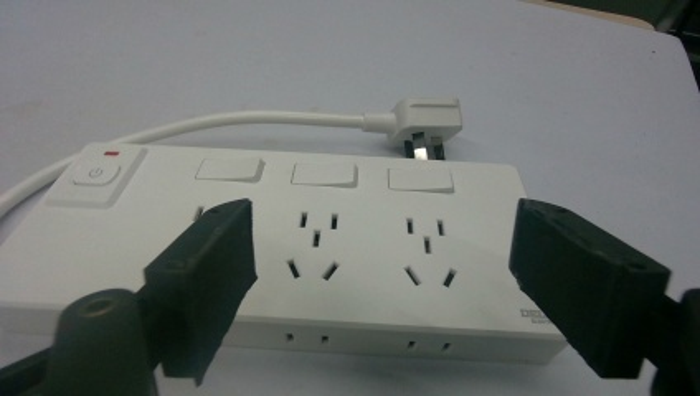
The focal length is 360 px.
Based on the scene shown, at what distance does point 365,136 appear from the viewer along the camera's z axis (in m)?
0.227

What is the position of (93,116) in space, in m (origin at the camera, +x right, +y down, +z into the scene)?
(-0.166, -0.053, 0.231)

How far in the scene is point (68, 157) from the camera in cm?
19.2

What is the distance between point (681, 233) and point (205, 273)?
23.3 cm

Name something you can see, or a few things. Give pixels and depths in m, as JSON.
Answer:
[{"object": "power strip", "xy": [364, 193], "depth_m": 0.162}, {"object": "plug", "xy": [425, 116], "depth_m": 0.189}]

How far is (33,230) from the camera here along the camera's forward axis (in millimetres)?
142

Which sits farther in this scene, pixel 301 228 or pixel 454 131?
pixel 454 131

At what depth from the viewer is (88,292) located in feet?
0.415

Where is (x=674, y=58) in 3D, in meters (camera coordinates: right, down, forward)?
(0.290, -0.124, 0.318)

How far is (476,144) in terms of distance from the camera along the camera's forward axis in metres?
0.227

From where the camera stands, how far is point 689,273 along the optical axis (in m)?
0.170

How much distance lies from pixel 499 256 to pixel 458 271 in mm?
19

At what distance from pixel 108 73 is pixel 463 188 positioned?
268mm

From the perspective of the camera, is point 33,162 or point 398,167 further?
point 33,162

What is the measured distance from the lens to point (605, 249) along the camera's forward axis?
0.069m

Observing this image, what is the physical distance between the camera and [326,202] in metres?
0.158

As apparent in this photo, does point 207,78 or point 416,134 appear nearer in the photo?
point 416,134
